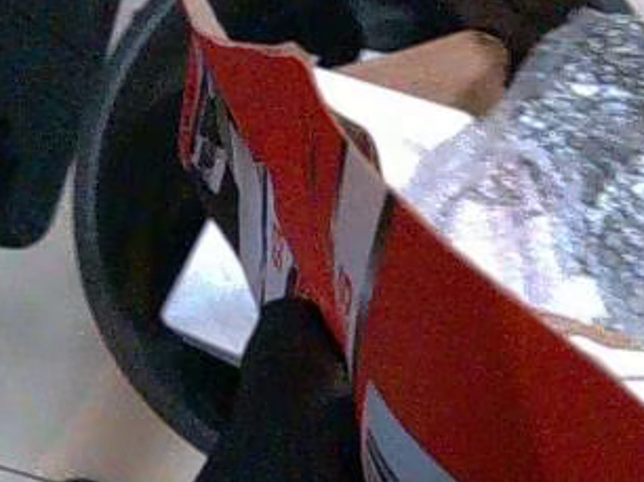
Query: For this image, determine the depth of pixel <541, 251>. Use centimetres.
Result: 29.7 cm.
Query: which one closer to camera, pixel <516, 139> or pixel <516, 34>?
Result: Pixel <516, 139>.
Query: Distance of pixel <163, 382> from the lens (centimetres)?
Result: 33.7 cm.
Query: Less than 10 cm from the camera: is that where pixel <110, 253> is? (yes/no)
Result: No.
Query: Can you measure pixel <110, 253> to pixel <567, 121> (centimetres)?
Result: 18.4 cm.
